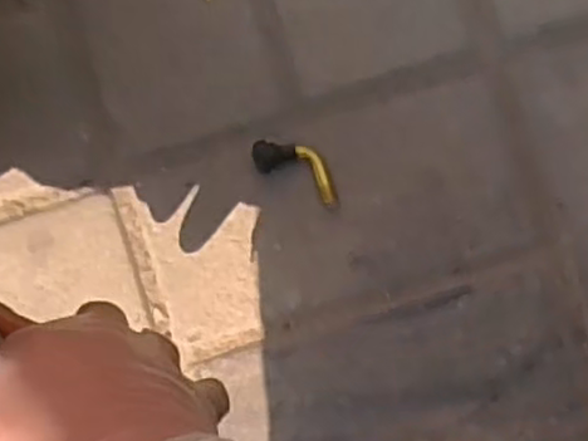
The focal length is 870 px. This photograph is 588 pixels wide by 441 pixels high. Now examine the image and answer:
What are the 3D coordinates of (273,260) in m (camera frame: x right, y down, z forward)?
(-0.010, 0.020, 0.436)

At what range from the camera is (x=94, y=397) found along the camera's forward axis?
0.259m

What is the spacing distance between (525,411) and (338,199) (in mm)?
141

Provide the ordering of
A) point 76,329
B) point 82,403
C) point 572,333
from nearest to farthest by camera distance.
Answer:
point 82,403, point 76,329, point 572,333

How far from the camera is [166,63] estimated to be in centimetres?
44.4

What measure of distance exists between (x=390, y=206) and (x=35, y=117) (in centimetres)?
18.6

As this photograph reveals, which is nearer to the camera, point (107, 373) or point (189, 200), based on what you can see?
point (107, 373)

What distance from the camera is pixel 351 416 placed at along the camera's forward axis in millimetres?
427

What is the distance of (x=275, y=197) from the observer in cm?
43.4

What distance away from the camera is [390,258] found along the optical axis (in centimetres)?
43.2

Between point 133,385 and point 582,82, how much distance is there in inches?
10.72

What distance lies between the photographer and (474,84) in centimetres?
42.9

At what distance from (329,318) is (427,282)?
0.052 metres

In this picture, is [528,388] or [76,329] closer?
[76,329]

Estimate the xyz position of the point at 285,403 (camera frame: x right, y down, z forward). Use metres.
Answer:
(-0.004, 0.092, 0.430)

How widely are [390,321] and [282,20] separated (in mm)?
159

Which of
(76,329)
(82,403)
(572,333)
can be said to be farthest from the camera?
(572,333)

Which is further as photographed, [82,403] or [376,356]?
[376,356]

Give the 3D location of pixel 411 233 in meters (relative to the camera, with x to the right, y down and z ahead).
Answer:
(0.059, 0.006, 0.432)

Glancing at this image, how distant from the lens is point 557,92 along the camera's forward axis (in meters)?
0.426

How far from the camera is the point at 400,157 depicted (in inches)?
17.02

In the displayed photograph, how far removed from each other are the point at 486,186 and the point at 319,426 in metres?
0.145

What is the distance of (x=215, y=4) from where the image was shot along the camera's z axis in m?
0.440
